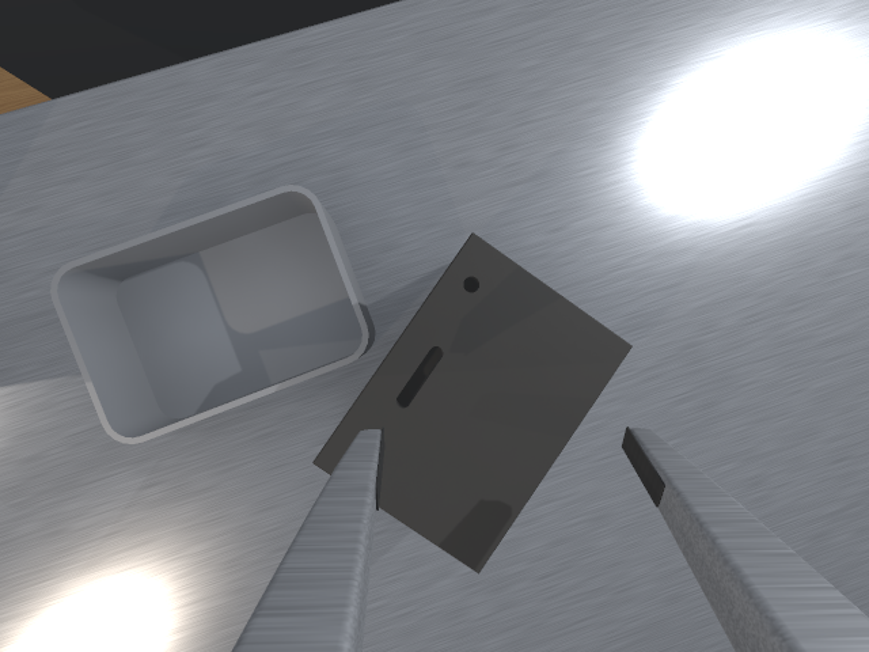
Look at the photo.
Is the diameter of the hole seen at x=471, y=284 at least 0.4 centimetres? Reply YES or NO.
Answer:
YES
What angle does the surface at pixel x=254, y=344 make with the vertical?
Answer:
~90°
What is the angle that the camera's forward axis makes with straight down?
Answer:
~3°
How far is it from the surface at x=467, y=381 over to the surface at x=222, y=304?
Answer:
~14.5 centimetres
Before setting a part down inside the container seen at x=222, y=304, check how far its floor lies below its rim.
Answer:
~3.9 centimetres
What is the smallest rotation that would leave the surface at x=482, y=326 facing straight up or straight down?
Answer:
~0°
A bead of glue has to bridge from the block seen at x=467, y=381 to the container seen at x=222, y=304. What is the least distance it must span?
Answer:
~0.9 centimetres
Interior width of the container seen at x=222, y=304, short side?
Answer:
~7.8 centimetres
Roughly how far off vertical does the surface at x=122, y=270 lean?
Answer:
~0°
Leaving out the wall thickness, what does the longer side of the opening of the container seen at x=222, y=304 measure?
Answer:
~11.5 centimetres
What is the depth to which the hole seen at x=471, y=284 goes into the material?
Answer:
~0.6 centimetres
